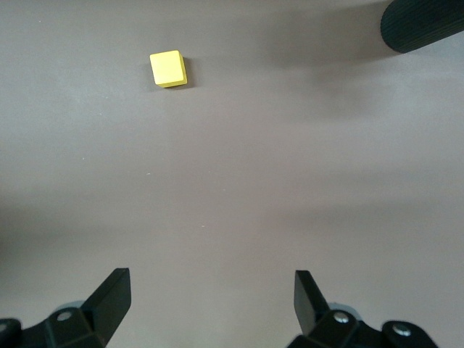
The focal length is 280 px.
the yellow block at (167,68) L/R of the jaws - left
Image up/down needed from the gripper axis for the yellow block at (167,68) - up
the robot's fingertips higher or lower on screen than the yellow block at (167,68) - lower
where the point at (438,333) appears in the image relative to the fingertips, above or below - below
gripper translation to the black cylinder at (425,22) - right by 10.7 inches, then up by 9.4 inches, then forward by 9.5 inches
